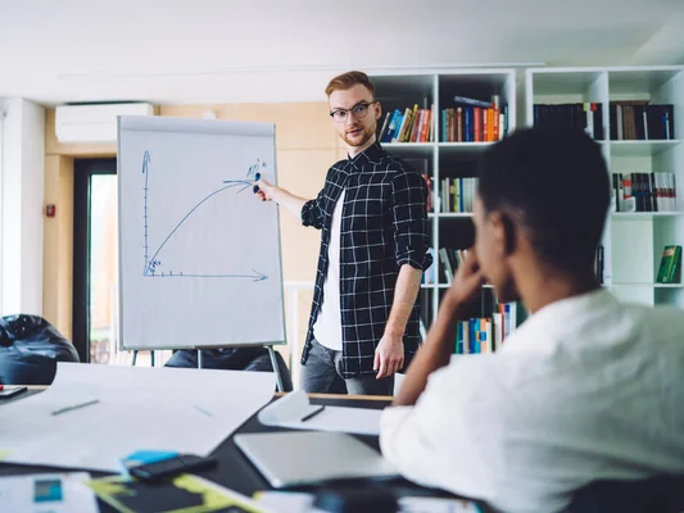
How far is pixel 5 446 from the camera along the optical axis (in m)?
0.91

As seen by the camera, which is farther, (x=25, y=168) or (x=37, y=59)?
(x=25, y=168)

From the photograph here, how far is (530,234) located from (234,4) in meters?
2.66

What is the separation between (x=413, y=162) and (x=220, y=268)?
7.45 feet

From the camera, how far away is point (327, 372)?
1774 millimetres

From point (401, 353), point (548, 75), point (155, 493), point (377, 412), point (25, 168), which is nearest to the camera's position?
point (155, 493)

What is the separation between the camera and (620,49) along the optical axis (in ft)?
11.9

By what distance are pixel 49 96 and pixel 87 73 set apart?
2.44 ft

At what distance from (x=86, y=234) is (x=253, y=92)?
196 cm

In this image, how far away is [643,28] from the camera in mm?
3304

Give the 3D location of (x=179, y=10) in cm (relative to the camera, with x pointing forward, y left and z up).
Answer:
(299, 85, 128)

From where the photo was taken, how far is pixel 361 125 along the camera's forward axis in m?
1.81

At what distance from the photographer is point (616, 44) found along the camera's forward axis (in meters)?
3.54

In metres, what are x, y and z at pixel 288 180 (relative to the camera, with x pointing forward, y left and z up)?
(4.68, 0.44, 0.62)

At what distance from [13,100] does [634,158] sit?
4643 millimetres

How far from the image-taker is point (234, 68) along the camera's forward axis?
3.92m

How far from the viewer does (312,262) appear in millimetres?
4683

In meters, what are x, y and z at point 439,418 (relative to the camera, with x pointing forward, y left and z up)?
(0.67, -0.11, -0.19)

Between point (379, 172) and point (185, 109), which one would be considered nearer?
point (379, 172)

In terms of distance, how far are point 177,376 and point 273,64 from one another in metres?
2.97

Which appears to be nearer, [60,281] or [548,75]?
[548,75]

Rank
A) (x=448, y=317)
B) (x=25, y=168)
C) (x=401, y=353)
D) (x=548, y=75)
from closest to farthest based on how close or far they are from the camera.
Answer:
(x=448, y=317) < (x=401, y=353) < (x=548, y=75) < (x=25, y=168)

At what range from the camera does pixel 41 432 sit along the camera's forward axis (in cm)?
99
